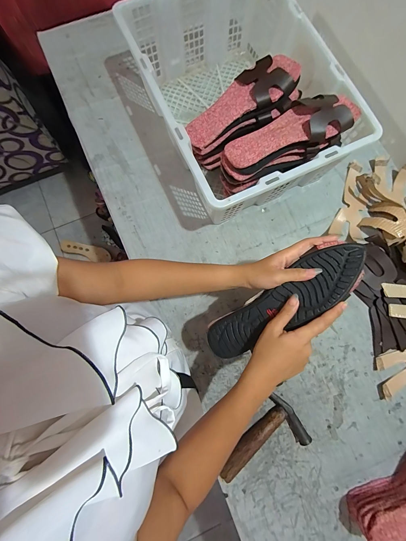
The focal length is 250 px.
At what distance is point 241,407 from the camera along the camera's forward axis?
12.56 inches

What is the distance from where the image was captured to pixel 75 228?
1.446 metres

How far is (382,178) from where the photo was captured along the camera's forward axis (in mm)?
608

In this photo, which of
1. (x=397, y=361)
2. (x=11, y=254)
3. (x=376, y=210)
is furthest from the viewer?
(x=376, y=210)

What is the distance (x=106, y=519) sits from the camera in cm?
18.5

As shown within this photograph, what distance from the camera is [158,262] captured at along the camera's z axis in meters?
0.392

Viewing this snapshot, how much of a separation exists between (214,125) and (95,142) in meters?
0.330

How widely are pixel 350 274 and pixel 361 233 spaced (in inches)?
12.48

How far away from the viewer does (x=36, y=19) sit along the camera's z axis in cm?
76.2

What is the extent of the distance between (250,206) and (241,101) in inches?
8.29

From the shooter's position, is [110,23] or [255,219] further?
[110,23]

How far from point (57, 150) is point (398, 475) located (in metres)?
1.620

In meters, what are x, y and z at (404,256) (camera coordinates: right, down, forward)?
(0.450, -0.032, 0.560)

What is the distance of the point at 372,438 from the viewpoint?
1.660 ft

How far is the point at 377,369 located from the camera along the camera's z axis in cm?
53.3

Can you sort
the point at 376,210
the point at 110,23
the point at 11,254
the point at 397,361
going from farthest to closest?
1. the point at 110,23
2. the point at 376,210
3. the point at 397,361
4. the point at 11,254

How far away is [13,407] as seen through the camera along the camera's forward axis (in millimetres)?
162

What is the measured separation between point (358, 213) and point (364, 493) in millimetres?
576

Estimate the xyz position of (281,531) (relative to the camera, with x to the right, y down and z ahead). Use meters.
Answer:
(0.148, 0.491, 0.471)

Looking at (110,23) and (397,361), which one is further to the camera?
(110,23)

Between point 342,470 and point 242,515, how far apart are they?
0.705ft

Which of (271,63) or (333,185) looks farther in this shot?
(333,185)

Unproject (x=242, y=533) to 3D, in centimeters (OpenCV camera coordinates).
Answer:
(7.4, 49.5, 47.0)
